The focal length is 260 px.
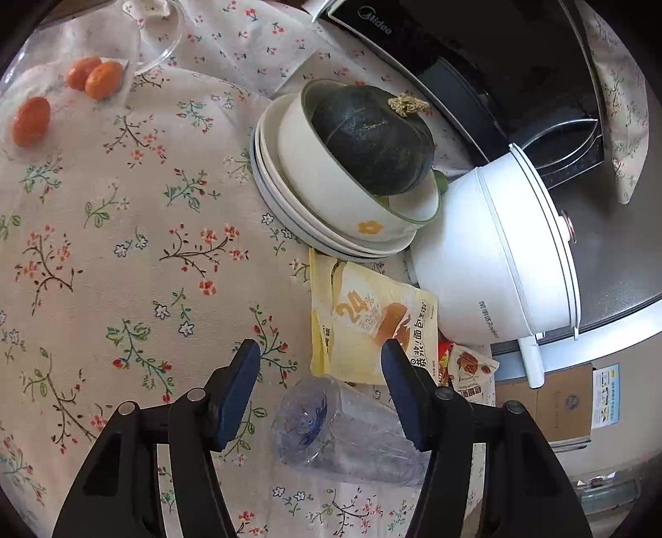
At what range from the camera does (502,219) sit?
199 mm

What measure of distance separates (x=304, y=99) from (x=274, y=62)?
0.152 meters

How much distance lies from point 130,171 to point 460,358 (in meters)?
0.390

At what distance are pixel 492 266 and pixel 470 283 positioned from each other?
31 mm

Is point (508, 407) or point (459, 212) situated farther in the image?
point (459, 212)

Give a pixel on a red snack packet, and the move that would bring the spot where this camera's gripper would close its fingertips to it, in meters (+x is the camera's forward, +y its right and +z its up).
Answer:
[468, 368], offset (0.145, 0.187, -0.081)

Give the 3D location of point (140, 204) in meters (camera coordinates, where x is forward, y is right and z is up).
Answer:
(0.138, -0.127, 0.052)

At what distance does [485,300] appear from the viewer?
0.225m

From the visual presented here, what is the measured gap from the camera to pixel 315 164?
152 mm

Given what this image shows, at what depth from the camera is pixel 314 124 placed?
0.166m

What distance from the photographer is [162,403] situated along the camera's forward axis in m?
0.116

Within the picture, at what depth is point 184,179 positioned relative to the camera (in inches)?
6.45

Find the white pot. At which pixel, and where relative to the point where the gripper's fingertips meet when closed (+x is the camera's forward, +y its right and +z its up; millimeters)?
(497, 265), offset (76, 170, 48)

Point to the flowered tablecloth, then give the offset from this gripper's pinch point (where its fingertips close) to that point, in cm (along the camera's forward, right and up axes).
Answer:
(124, 257), offset (-0.6, -12.6, 4.9)

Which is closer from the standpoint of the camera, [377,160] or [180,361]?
[180,361]

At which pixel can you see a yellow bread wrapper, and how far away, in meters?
(372, 323), 0.213 meters

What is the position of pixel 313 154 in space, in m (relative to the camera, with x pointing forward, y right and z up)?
(0.149, -0.006, 0.080)

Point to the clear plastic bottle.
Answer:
(348, 426)

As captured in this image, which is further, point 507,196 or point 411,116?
point 507,196

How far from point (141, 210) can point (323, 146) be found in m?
0.130

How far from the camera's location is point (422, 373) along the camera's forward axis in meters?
0.086

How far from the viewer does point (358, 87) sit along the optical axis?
160mm
